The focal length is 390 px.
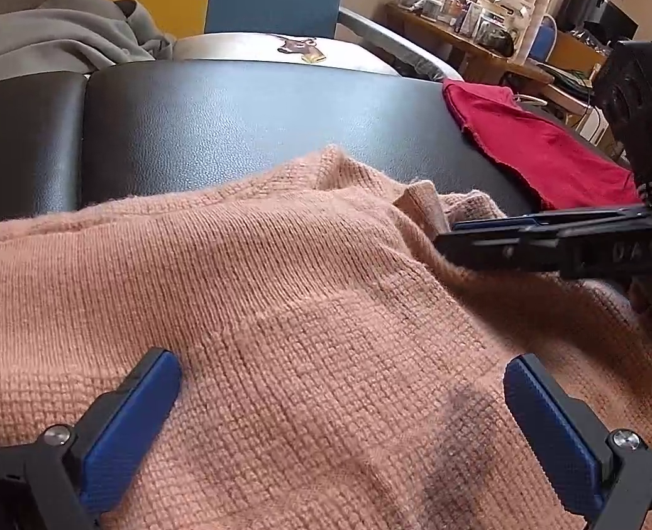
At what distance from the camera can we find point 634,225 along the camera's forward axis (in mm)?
109

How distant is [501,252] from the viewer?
159 mm

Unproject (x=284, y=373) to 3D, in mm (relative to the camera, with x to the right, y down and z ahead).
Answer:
(-13, 33, 113)

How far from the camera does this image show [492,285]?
0.172 m

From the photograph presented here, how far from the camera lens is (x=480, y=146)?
390mm

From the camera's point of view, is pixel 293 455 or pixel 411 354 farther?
pixel 411 354

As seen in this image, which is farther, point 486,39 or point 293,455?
point 486,39

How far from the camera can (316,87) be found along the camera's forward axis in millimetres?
394

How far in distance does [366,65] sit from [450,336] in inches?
30.55

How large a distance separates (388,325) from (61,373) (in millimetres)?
113

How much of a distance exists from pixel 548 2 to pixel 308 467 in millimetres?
1905

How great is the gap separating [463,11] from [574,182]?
3.701 feet

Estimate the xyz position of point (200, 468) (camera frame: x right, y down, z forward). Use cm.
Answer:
(-3.6, 5.8, 9.5)

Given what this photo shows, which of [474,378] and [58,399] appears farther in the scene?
[474,378]

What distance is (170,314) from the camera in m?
0.121

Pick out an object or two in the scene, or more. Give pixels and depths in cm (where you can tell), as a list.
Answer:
- grey garment [23,38]
- pink knitted sweater [281,365]: 11.4 cm
- red garment [532,151]: 42.8 cm
- black padded table [231,126]: 28.8 cm

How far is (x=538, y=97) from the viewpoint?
1333 millimetres

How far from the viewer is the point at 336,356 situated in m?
0.120
